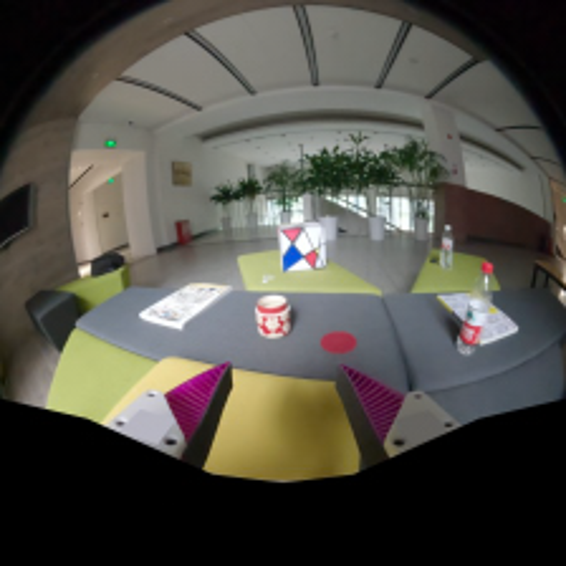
(1) Please report the distance between the lens and pixel (423, 125). Measure in feet. Use a full sentence.
Solution: Relative to the camera, pixel (423, 125) sits at a depth of 12.3 ft.
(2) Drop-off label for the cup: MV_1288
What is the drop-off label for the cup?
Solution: The drop-off label for the cup is MV_1288.
(3) Given the point located at (304, 248) and the small red disc located at (339, 339), return the one farther from the camera. Use a full sentence.
Solution: From the camera's viewpoint, the farther of the point located at (304, 248) and the small red disc located at (339, 339) is the point located at (304, 248).
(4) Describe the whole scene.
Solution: A gripper with magenta ribbed fingers reaches toward a grey padded surface in a bright indoor lounge. A patterned cup, a round red spot, printed booklets or papers and a plastic bottle are on the surface. Behind it are green seats, a colourful geometric cube and a row of tall potted plants.
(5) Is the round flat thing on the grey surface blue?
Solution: No, it's red.
(6) Pick the farther one: the red-and-white cup located at (274, 314) or pixel (238, 248). Use a full sentence.
Solution: Of the red-and-white cup located at (274, 314) and pixel (238, 248), the one with the larger depth is pixel (238, 248).
